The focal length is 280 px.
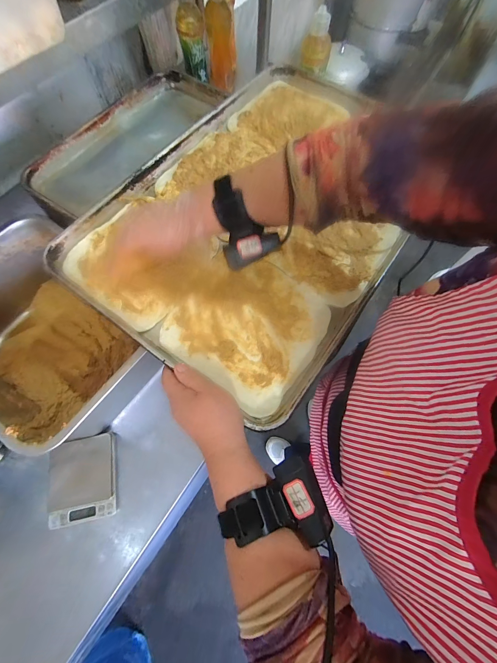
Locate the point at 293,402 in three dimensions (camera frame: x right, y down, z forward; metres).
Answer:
(0.052, 0.081, 0.319)

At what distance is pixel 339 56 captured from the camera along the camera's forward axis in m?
1.264

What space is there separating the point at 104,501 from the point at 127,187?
50.2 centimetres

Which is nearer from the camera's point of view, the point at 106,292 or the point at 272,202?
the point at 272,202

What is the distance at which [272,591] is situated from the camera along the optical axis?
0.213 m

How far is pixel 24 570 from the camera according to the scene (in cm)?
45.5

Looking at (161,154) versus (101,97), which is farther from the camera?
(101,97)

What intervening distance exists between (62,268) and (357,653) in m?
0.517

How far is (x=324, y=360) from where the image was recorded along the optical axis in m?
0.339

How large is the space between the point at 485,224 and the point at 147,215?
31.4cm

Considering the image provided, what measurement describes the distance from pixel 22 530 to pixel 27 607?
0.108m

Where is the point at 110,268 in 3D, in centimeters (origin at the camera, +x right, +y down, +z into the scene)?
(-18.7, -8.6, 37.5)

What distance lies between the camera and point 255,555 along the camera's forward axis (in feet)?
0.744

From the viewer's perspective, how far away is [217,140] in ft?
1.638

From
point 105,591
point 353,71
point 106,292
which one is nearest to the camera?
point 106,292

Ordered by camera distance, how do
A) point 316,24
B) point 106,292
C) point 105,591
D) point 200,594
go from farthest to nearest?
point 200,594
point 316,24
point 105,591
point 106,292

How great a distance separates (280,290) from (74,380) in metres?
0.387

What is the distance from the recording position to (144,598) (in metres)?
1.007

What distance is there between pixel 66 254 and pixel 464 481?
507 mm

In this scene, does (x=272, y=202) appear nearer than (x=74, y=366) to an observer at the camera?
Yes

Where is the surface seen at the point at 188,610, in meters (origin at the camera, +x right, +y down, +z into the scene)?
(-0.233, 1.090, 1.081)

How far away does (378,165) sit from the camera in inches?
9.86

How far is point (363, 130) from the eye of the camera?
0.835ft
